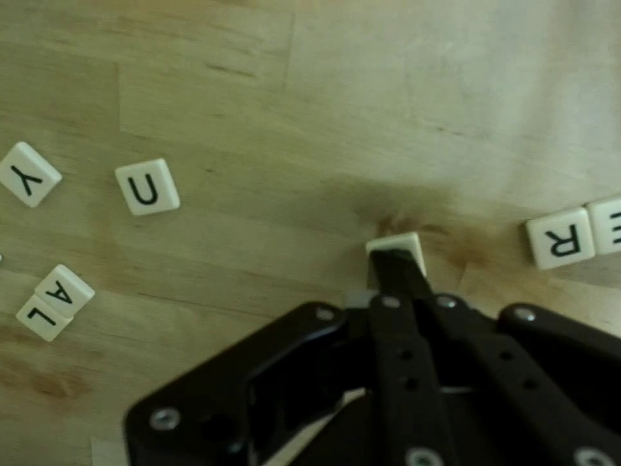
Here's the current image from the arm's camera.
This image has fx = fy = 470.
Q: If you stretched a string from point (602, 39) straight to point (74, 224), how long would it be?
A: 0.190 metres.
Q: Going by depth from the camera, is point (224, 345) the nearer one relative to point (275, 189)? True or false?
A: False.
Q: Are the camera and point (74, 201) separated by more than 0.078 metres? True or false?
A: True.
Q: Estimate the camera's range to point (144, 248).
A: 0.187 metres.
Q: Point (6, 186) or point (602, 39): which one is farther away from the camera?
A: Point (6, 186).
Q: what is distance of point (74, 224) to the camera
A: 0.186 metres.
